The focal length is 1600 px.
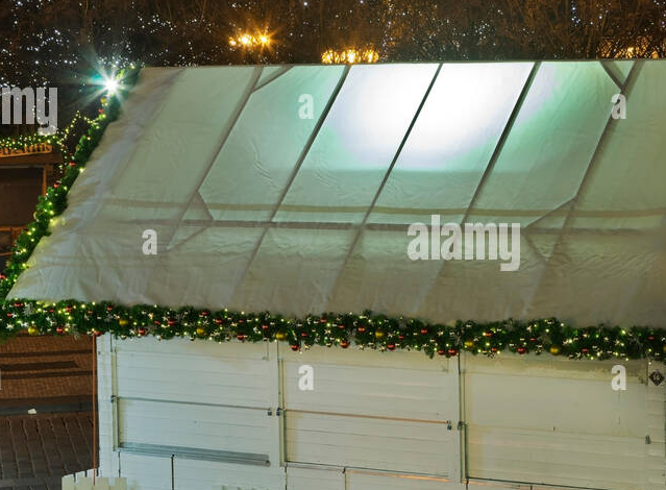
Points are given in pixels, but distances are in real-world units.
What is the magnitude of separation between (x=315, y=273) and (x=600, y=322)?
2604 mm

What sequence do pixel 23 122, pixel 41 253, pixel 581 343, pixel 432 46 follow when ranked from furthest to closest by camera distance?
pixel 23 122 > pixel 432 46 > pixel 41 253 > pixel 581 343

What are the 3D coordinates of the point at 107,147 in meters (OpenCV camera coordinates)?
(-2.12, -0.92, 15.37)

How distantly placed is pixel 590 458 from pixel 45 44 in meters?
34.2

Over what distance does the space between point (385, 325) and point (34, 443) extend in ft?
25.4

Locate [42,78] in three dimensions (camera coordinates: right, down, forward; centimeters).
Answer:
(-800, -458, 4505)

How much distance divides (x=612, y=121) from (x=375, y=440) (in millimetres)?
3299

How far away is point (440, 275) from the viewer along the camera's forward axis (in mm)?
12682

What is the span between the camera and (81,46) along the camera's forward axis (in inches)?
1618

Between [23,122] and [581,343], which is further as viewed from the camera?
[23,122]

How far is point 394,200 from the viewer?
44.2 ft

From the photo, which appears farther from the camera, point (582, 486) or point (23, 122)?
point (23, 122)

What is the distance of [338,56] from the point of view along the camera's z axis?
4025cm

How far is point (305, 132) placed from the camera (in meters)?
14.4

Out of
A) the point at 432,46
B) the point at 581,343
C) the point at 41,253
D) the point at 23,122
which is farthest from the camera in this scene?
the point at 23,122

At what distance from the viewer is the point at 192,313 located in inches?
528

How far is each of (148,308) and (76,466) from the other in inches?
182

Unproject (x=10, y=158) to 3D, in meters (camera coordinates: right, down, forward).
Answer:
(-6.94, -1.85, 35.32)

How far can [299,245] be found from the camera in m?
13.5

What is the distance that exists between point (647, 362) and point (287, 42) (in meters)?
33.1

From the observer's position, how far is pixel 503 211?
12.9m

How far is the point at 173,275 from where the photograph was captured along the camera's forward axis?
13733 mm

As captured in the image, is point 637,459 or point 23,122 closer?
point 637,459
